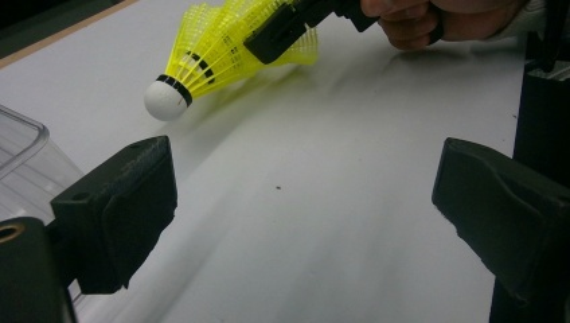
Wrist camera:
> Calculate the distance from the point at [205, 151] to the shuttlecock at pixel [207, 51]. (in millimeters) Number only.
68
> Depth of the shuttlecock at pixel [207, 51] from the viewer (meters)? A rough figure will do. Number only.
0.20
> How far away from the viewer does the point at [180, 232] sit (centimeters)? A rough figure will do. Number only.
16
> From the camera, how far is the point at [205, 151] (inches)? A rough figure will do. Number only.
8
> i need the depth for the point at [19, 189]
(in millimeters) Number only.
104
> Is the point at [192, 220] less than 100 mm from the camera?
No
